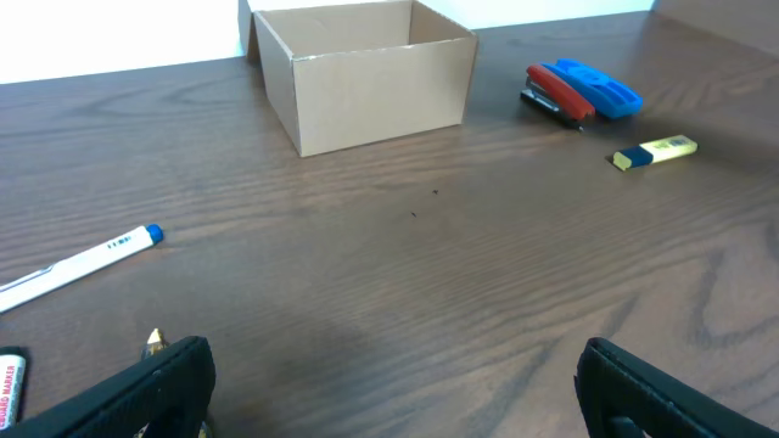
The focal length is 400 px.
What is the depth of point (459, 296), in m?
0.282
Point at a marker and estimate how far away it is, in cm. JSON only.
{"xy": [88, 262], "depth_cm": 26.9}
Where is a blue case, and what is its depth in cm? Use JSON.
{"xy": [615, 101], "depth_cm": 48.3}
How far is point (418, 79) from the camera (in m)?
0.386
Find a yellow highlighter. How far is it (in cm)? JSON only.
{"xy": [670, 147], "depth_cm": 42.1}
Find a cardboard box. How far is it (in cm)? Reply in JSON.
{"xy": [369, 61], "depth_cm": 34.9}
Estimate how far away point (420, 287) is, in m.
0.285
